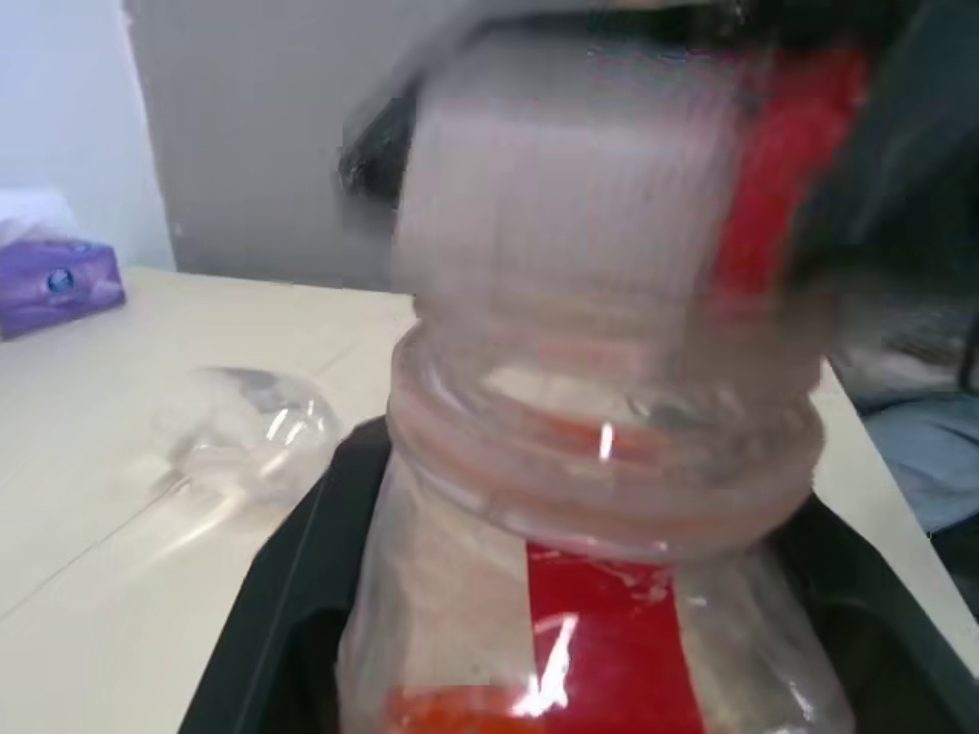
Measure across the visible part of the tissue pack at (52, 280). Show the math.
Real span ≈ 7.2 cm
Opposite edges: (41, 243), (65, 320)
Span in the image = sqrt((65 - 41)^2 + (320 - 243)^2) = 81 px
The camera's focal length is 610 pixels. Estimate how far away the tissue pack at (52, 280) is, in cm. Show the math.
Distance from the camera = focal length * real span / span in the image = 610 * 7.2 / 81 = 54.2 cm
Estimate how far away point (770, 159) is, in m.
0.061
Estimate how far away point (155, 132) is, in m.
0.719
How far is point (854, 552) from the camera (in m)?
0.067
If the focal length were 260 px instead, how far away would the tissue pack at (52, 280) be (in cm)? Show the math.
Distance from the camera = focal length * real span / span in the image = 260 * 7.2 / 81 = 23.1 cm
